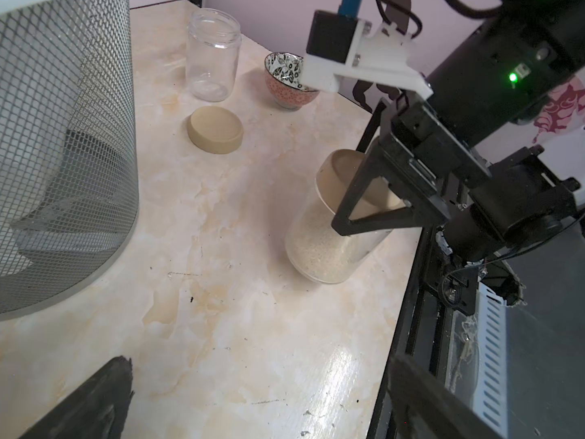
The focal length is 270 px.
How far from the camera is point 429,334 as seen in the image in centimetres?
34.4

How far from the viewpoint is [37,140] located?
0.123 meters

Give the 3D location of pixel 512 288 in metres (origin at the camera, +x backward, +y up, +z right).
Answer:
(-0.424, -0.091, 0.304)

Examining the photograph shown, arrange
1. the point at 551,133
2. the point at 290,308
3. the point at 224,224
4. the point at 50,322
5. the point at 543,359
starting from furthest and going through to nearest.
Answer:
the point at 551,133
the point at 543,359
the point at 224,224
the point at 290,308
the point at 50,322

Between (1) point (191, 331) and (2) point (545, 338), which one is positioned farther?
(2) point (545, 338)

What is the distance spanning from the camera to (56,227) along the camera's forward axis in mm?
174

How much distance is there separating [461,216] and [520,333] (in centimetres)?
15.4

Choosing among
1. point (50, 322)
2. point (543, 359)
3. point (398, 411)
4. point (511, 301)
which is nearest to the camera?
point (398, 411)

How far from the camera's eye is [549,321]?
0.421 m

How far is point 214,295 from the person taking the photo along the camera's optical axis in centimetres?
26.9

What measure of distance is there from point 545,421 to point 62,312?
50.1cm

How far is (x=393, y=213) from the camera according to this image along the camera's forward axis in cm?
20.9

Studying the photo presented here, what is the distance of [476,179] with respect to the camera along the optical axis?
187 mm

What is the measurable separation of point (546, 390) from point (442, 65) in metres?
0.378

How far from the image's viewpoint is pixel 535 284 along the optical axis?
456 millimetres

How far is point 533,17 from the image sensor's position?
15.7cm

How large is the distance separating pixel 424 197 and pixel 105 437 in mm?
190

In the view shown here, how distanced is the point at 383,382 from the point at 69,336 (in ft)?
0.970

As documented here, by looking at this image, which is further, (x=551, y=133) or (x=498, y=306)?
(x=551, y=133)

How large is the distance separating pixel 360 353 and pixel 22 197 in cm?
31.1

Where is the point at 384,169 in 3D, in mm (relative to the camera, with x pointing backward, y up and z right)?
(-185, 30, 58)

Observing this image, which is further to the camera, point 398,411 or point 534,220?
point 534,220

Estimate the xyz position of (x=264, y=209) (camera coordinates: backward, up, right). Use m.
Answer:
(-0.354, 0.013, -0.038)
